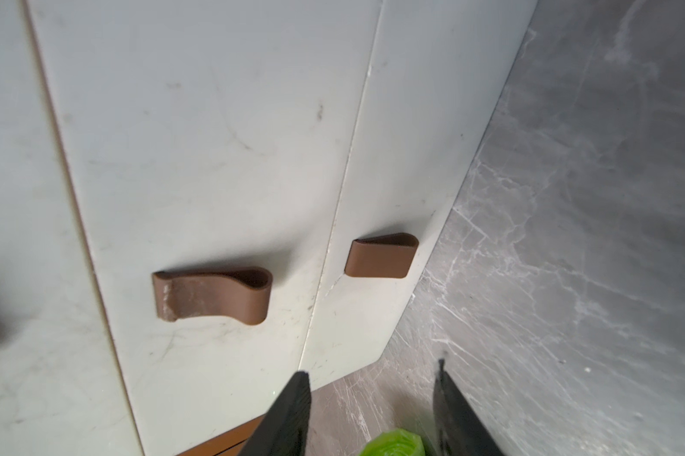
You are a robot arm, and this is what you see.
[request] Compared to 1.5 inches, is the brown handle at (382, 255) wider?
[reply] No
